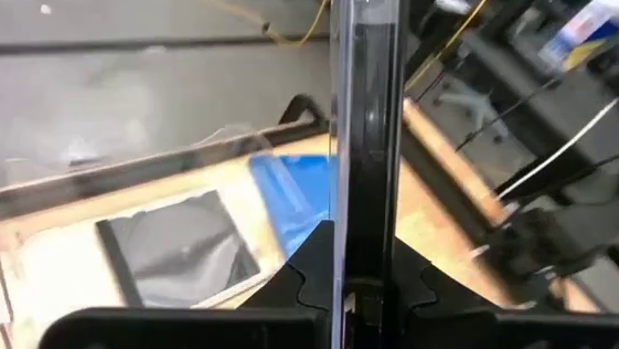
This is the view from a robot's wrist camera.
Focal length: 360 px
[request] Depth comparison between the point at (44, 208) and the point at (126, 139): which is farther? Use a full sentence.
[reply] Comparing the point at (126, 139) and the point at (44, 208), the more distant object is the point at (126, 139).
[request] Depth comparison between the case at (367, 101) and the point at (21, 264): which is farther? Use a full sentence.
[reply] Comparing the point at (21, 264) and the case at (367, 101), the more distant object is the point at (21, 264).
[request] Depth comparison between the point at (251, 264) and the point at (232, 170): which is farther? Use a full sentence.
[reply] Comparing the point at (232, 170) and the point at (251, 264), the more distant object is the point at (232, 170).
[request] Depth comparison between the point at (252, 249) and the point at (68, 8): which is farther? Use a full sentence.
[reply] Comparing the point at (68, 8) and the point at (252, 249), the more distant object is the point at (68, 8).
[request] Quick check: how far is the point at (252, 249) from the case at (367, 101)? Use a full sentence.
[reply] The segment joining the point at (252, 249) and the case at (367, 101) has a length of 40.4 cm.
[request] Work out how far the point at (232, 170) is from the point at (68, 8). Use a full sentence.
[reply] The direct distance between the point at (232, 170) and the point at (68, 8) works out to 205.7 cm.
[request] Give me the direct distance from the point at (126, 139) to the point at (44, 208). Use a full sentence.
[reply] The point at (44, 208) lies at a distance from the point at (126, 139) of about 134.0 cm.
